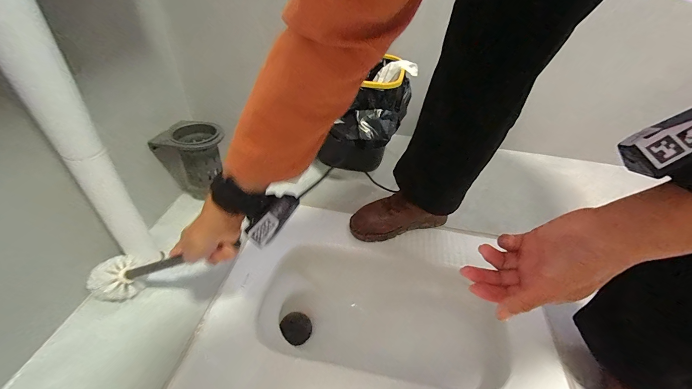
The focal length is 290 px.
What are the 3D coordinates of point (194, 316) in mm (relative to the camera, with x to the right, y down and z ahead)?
(-261, 210, 501)

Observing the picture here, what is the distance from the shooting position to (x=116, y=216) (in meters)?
0.516

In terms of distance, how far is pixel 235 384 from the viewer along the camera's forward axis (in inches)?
17.44

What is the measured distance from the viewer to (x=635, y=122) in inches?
29.90

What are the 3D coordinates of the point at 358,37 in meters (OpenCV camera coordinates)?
(0.009, -0.112, 0.208)

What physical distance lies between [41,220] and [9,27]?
9.81 inches

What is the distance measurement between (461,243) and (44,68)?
74.4cm

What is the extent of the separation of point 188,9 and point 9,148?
0.367 meters

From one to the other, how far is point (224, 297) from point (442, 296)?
43.4 centimetres

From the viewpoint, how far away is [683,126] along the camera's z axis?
0.203 m

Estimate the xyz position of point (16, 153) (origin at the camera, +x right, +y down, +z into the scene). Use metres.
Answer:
(-0.401, -0.050, 0.355)

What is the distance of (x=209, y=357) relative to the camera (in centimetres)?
46.2

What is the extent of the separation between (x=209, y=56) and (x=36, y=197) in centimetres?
41.7

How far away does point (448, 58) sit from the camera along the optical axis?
469 millimetres

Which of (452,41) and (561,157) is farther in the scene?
(561,157)

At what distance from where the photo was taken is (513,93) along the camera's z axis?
1.550 feet

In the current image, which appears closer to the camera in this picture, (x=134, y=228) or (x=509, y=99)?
(x=509, y=99)

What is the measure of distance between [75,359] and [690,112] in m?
0.748

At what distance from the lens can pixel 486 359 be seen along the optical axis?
0.537 m

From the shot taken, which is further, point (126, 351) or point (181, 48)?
point (181, 48)

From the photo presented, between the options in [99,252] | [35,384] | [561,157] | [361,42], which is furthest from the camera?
[561,157]

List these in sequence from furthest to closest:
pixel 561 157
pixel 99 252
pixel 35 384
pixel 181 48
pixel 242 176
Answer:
pixel 561 157
pixel 181 48
pixel 99 252
pixel 35 384
pixel 242 176

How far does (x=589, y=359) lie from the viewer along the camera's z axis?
1.547 ft
